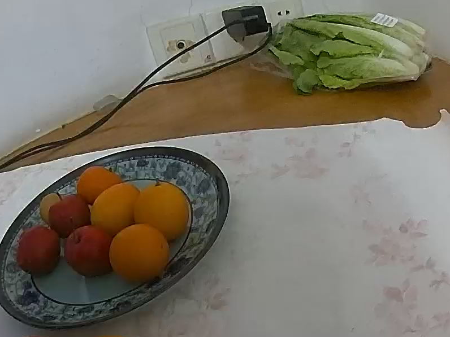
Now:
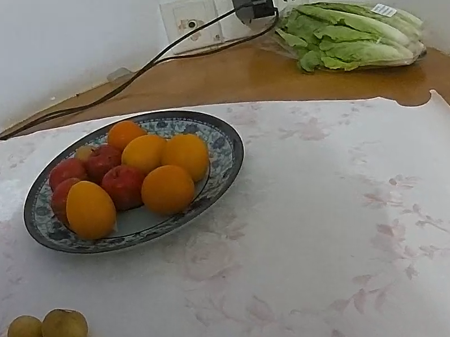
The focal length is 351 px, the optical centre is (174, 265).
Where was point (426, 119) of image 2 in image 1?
[436, 143]
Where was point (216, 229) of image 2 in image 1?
[197, 296]
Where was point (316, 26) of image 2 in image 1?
[313, 41]
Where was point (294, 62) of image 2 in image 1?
[290, 82]
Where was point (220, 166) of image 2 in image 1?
[204, 216]
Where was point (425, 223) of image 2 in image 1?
[441, 282]
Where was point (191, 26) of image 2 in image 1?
[180, 47]
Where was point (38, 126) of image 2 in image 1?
[22, 161]
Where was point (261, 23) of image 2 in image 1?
[254, 41]
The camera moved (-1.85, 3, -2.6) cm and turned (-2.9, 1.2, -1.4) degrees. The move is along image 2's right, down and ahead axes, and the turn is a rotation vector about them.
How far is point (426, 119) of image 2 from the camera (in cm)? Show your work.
In image 1: (436, 143)
Lens distortion: too large to triangulate
Depth ≈ 23.8 cm
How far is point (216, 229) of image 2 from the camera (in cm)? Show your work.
In image 1: (197, 296)
Lens distortion: small
Corrected for the turn = (197, 296) rotated by (2.9, -1.2, 1.4) degrees = (189, 279)
Disparity in y = 279 - 229 = 50 px
Pixels from centre = 279 - 265 = 14 px
Depth = (focal length × move down - pixels from centre × move ahead) / disparity = (351 × 3 - 14 × (-2.6)) / 50 = (1053 - (-36.4)) / 50 = 1089.4 / 50 = 21.8 cm
